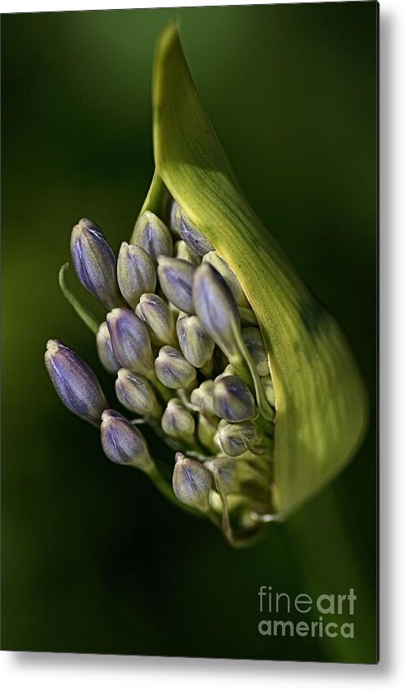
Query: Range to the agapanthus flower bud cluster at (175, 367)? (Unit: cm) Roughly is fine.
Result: about 22 centimetres
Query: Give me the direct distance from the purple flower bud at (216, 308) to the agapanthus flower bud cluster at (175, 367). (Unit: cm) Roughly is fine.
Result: about 1 centimetre
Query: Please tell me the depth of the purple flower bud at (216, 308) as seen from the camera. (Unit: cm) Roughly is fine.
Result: about 22 centimetres
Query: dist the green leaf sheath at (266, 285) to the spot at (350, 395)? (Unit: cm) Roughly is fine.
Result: about 2 centimetres
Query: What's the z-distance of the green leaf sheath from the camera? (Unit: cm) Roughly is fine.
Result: about 22 centimetres
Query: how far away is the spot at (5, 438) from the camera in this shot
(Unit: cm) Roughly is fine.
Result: about 24 centimetres
